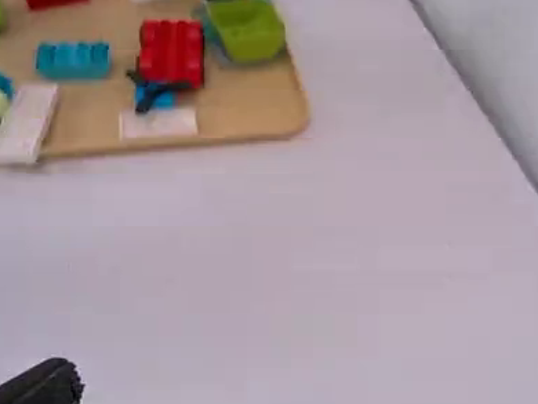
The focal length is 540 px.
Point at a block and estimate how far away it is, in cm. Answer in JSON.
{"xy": [66, 61], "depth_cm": 49.4}
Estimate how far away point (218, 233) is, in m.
0.42
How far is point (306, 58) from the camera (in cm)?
58.2
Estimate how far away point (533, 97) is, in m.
0.52
